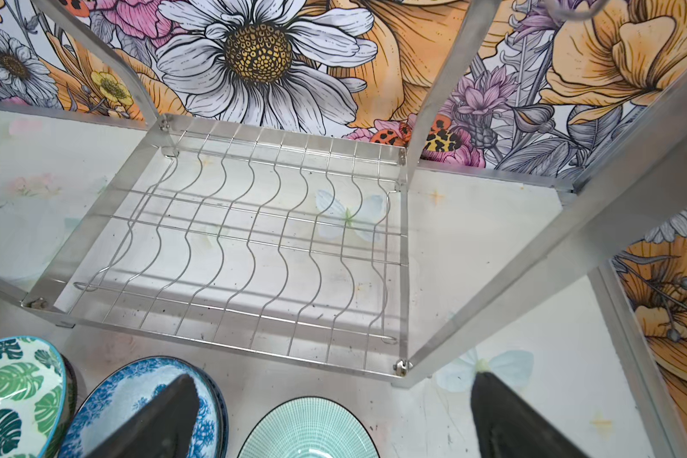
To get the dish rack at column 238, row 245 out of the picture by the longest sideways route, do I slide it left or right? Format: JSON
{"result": "right"}
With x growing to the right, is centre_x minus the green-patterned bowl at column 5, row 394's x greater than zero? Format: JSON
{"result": "yes"}
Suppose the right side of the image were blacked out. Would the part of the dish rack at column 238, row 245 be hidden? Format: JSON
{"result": "no"}
